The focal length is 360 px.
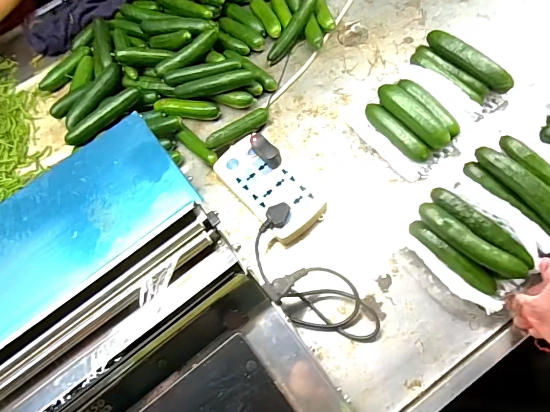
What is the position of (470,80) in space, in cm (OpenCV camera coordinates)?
(31.2, -20.1, 57.6)

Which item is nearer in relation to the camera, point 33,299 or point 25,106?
point 33,299

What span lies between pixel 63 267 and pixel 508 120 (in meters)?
0.670

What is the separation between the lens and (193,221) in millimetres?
396

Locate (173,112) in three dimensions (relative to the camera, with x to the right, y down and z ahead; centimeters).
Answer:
(-18.4, -16.9, 65.4)

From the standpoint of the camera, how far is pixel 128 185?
1.405 feet

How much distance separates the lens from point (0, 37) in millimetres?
822

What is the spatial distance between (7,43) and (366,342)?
38.31 inches

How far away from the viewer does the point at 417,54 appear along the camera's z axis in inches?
24.07

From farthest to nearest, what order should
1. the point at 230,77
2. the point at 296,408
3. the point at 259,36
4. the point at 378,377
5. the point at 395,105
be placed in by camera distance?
the point at 259,36, the point at 230,77, the point at 395,105, the point at 378,377, the point at 296,408

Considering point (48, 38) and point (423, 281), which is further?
point (48, 38)

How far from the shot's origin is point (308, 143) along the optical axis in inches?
24.36

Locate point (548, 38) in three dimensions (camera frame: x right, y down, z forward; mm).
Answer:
(480, -295, 632)

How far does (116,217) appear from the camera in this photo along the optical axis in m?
0.417

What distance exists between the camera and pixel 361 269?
1.723 ft

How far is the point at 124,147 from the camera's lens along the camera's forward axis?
1.483ft

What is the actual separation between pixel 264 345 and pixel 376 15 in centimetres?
64.2

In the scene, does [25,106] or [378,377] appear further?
[25,106]

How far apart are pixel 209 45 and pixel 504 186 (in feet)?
1.778

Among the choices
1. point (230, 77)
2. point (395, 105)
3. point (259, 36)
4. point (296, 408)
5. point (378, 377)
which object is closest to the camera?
point (296, 408)

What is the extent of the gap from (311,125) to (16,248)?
1.518 ft

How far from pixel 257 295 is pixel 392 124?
1.093 ft

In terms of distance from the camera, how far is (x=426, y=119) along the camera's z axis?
1.703ft
